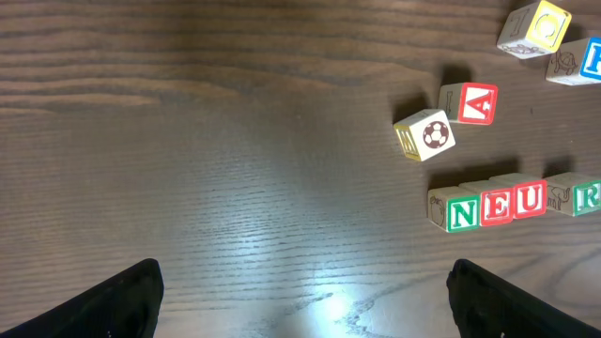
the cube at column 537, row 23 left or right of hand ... right
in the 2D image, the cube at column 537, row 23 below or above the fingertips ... above
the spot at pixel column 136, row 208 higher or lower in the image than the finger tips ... higher
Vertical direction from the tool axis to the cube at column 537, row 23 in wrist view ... up
